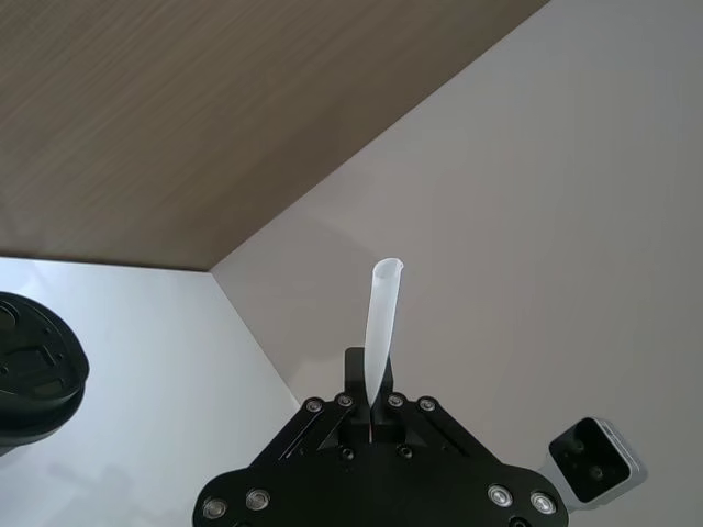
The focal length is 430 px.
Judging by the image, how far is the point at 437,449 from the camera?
14.1 cm

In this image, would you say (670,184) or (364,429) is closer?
(364,429)

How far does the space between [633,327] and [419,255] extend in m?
0.323

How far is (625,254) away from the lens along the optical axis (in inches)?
24.16

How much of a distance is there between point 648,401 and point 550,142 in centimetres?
39.8

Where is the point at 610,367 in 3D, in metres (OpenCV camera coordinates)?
(0.372, 0.146, 0.614)

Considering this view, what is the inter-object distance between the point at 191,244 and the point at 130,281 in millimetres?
116

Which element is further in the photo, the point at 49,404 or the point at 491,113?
the point at 491,113

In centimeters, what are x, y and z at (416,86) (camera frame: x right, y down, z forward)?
(10.3, -27.9, 67.1)

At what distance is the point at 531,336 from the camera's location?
0.646 m

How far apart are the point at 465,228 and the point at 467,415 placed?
290 millimetres

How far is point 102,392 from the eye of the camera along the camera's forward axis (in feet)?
1.322

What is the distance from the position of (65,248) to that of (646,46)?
0.809 metres

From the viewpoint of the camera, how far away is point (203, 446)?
477 millimetres

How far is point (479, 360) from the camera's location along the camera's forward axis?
66.5 cm

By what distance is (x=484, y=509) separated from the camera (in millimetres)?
115

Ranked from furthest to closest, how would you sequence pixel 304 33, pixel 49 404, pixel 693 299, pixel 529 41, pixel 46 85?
pixel 529 41
pixel 693 299
pixel 304 33
pixel 46 85
pixel 49 404

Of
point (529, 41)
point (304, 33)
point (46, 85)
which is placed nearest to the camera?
point (46, 85)

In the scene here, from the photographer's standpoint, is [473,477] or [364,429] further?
[364,429]

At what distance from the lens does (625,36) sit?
0.632m

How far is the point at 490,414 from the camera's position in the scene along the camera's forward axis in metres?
0.656

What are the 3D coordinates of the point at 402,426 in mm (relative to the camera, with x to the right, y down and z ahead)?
(18, 55, 148)

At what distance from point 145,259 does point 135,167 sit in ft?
0.726
